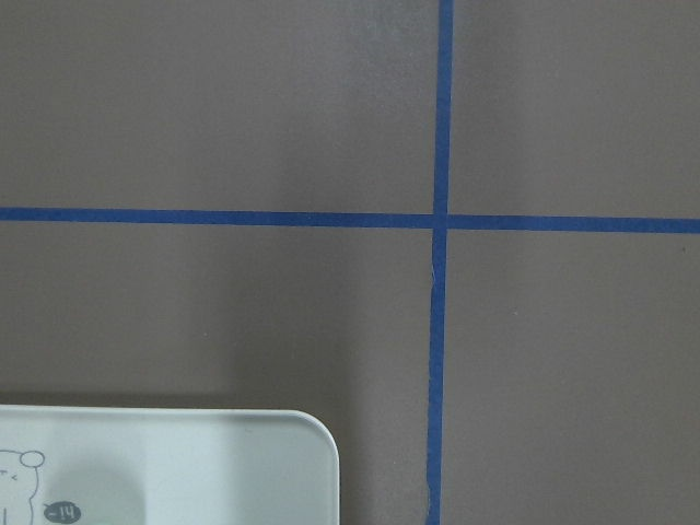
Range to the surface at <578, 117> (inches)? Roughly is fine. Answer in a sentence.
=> The camera sees the surface at <578, 117> at a depth of 14 inches.
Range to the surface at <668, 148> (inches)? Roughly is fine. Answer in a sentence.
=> The camera sees the surface at <668, 148> at a depth of 14 inches.
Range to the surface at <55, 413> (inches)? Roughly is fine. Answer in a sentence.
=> The camera sees the surface at <55, 413> at a depth of 15 inches.
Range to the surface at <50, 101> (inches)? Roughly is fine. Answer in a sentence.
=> The camera sees the surface at <50, 101> at a depth of 15 inches.
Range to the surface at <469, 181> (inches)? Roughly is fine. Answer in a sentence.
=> The camera sees the surface at <469, 181> at a depth of 14 inches.
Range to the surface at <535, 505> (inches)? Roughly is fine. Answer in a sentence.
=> The camera sees the surface at <535, 505> at a depth of 14 inches.
